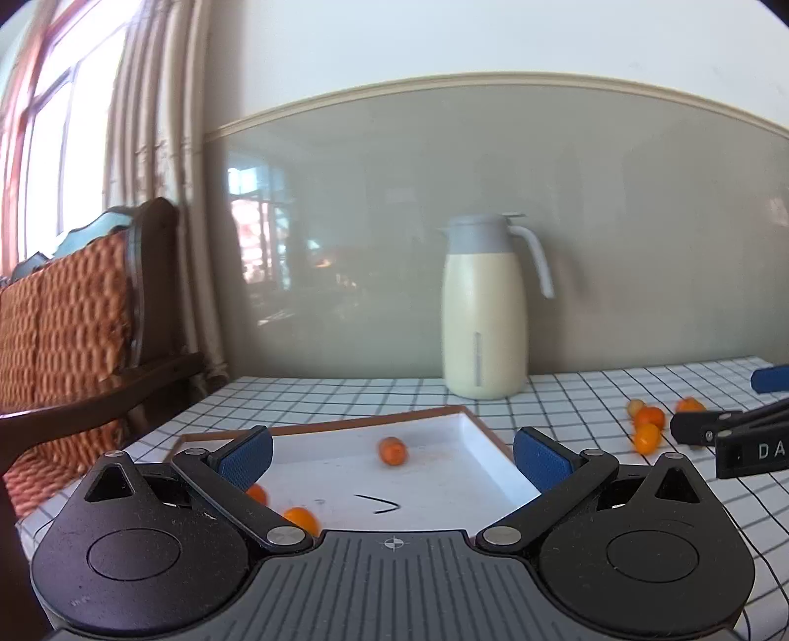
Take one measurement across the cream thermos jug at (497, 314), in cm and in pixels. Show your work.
Real size ≈ 26.5 cm
Edges: (497, 214), (497, 398)
Apparent size = 398 - 214 = 184 px
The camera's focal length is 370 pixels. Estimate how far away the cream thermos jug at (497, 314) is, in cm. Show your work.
Distance from the camera = focal length * real size / apparent size = 370 * 26.5 / 184 = 53.3 cm
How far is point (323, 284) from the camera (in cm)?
69.6
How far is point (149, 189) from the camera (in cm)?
64.2
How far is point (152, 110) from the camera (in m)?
0.601
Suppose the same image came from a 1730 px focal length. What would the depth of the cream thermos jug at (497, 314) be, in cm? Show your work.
Distance from the camera = focal length * real size / apparent size = 1730 * 26.5 / 184 = 249.2 cm
